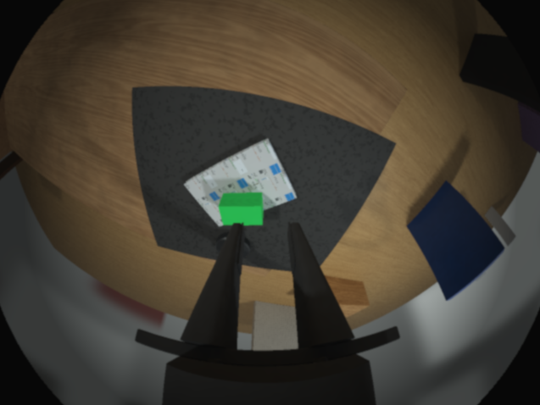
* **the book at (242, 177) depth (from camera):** 321 millimetres
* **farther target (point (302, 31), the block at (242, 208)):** the block at (242, 208)
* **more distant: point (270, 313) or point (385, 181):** point (270, 313)
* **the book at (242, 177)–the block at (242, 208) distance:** 57 millimetres
